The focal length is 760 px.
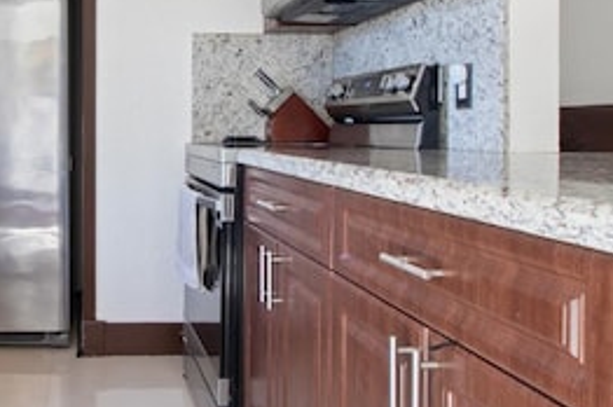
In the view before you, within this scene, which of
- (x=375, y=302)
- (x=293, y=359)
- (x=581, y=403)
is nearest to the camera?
(x=581, y=403)

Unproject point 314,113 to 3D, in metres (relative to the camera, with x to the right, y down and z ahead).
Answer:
(0.02, -0.36, 3.09)

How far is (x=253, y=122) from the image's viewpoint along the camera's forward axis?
3362 millimetres

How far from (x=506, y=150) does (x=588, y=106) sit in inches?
48.8

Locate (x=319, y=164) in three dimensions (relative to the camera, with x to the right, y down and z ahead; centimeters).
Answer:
(2, -8, 152)

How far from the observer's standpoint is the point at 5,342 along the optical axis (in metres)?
3.27

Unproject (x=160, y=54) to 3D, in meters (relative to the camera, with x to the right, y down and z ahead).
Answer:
(-0.64, -0.65, 3.23)

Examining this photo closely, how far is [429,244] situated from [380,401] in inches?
12.7

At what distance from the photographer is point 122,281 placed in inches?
130

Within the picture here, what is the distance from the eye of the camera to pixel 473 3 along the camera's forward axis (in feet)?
7.19

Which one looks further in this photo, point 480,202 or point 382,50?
point 382,50

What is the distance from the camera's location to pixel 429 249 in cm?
108

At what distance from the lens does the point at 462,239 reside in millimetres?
997

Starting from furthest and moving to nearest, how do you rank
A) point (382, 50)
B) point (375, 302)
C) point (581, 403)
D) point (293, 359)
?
point (382, 50), point (293, 359), point (375, 302), point (581, 403)

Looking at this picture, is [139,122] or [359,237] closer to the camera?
[359,237]

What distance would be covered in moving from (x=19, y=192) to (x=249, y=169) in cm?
145

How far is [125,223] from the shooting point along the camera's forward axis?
3.27 meters

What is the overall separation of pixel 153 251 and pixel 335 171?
2059mm

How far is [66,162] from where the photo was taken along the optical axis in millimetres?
3165

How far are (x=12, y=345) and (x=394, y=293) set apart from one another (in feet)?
8.36

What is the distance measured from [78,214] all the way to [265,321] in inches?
67.0

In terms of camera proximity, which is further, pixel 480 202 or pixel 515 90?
pixel 515 90

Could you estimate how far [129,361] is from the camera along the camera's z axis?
320 cm
